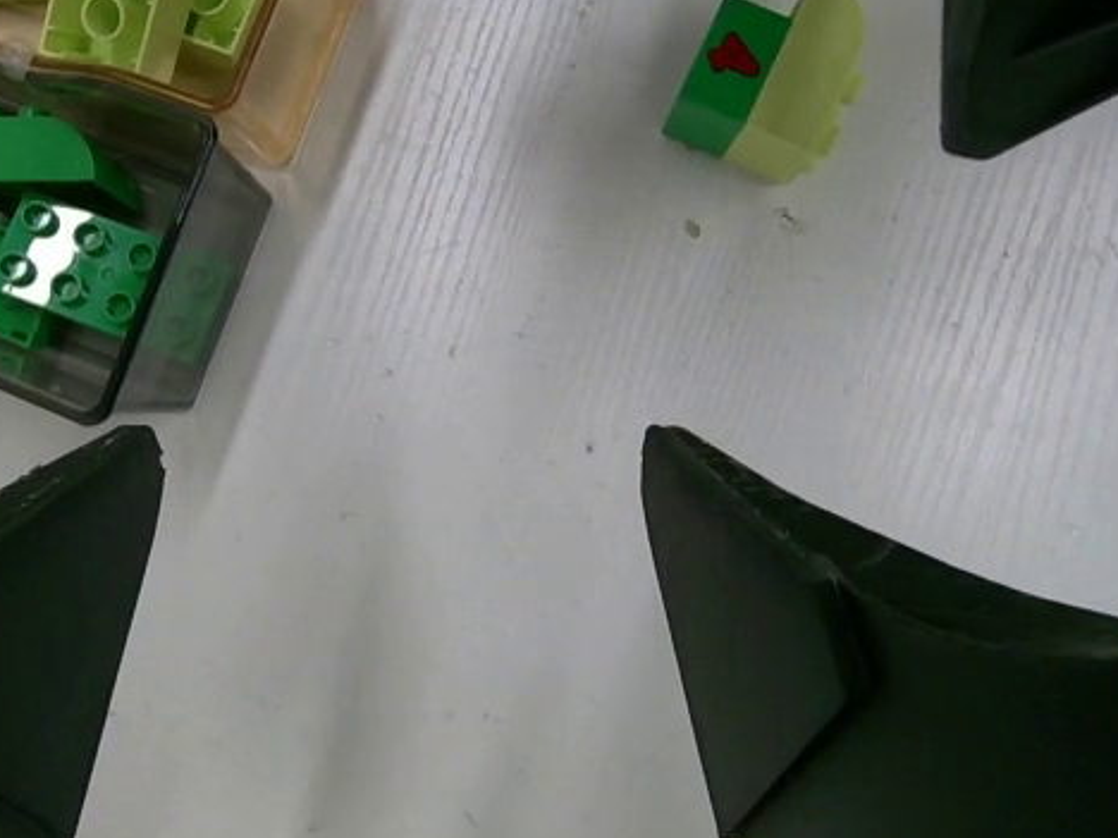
Give the horizontal direction the pale yellow-green lego @ (791,127) has to move in to be centred in the image. -> left
Quick check: is the green brick @ (713,106) too wide for fingers that open to 4 centimeters? (yes/no) -> no
